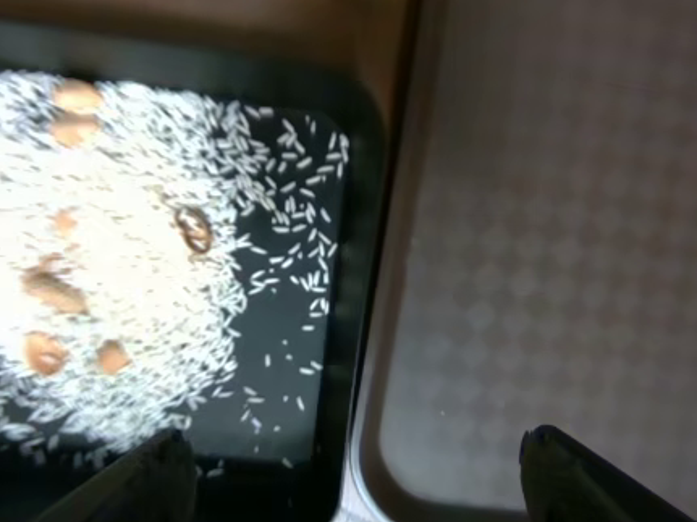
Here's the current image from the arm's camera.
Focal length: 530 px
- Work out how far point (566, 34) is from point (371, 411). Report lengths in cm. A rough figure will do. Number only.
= 19
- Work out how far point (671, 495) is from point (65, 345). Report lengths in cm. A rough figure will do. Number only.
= 30
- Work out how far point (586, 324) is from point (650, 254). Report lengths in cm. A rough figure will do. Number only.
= 5
